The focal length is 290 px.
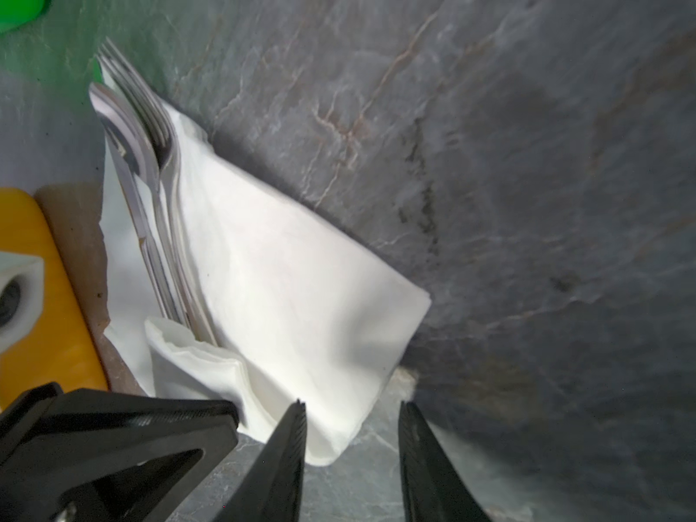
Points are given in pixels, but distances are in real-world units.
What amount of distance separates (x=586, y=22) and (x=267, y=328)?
0.426ft

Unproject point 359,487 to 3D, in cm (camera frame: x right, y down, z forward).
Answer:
(0.5, 8.9, 12.7)

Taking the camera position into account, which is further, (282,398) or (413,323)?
(282,398)

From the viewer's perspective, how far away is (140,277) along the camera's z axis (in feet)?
0.608

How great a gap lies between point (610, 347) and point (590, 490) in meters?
0.039

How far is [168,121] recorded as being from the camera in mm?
130

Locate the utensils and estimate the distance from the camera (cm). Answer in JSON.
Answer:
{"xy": [146, 149], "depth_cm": 13.8}

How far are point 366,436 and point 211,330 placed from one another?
91mm

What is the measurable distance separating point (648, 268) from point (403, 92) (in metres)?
0.067

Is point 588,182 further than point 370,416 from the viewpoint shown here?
No

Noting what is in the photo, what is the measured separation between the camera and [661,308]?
2.40 inches

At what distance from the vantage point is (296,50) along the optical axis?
0.300 ft

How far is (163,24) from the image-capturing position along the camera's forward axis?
12.2 centimetres

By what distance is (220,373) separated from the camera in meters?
0.149

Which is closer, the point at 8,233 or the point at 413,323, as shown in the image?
the point at 413,323

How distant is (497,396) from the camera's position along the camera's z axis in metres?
0.085

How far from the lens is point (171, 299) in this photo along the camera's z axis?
0.170 m

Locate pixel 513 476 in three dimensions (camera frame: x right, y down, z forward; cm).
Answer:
(4.9, 5.9, 8.8)

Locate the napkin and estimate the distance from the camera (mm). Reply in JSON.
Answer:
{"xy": [291, 294], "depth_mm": 116}
